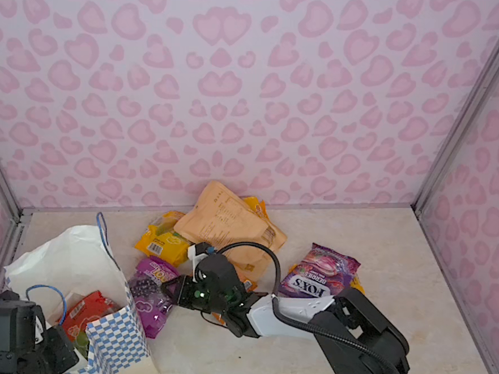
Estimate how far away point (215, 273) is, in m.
0.789
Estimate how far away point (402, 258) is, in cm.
112.7
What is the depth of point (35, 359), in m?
0.564
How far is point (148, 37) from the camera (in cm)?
90.2
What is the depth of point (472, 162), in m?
1.047
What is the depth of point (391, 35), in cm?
90.2
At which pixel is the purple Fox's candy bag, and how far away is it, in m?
(321, 271), 0.986 m
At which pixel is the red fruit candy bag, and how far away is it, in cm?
(79, 314), 92.9 cm
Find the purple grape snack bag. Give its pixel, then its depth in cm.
(154, 308), 92.3 cm
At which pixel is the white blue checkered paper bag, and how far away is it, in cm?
(118, 366), 81.2 cm
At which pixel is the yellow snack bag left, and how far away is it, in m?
(160, 240), 1.087 m
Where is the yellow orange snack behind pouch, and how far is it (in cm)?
(252, 200), 117.8 cm
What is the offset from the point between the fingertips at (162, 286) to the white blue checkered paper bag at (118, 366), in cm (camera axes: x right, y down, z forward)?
-7.3, 13.8, -16.6
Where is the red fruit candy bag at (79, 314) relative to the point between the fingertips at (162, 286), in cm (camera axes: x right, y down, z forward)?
-18.0, 5.6, -5.0
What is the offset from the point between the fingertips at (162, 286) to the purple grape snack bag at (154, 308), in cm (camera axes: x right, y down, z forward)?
-1.4, 4.1, -5.5
